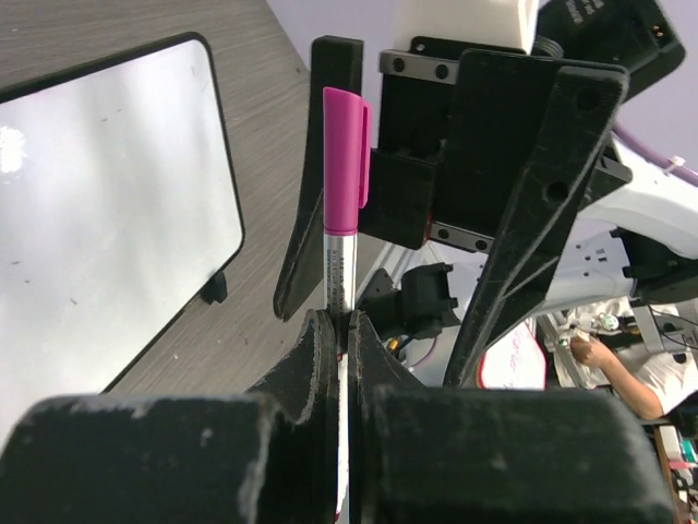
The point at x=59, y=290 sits 261 mm from the camera.
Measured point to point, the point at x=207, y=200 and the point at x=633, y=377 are 1451 mm apart.
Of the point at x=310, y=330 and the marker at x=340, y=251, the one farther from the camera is the marker at x=340, y=251.
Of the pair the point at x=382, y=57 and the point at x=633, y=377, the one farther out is the point at x=633, y=377.
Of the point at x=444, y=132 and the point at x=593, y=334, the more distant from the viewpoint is the point at x=593, y=334.
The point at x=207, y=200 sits 382 mm from the camera.
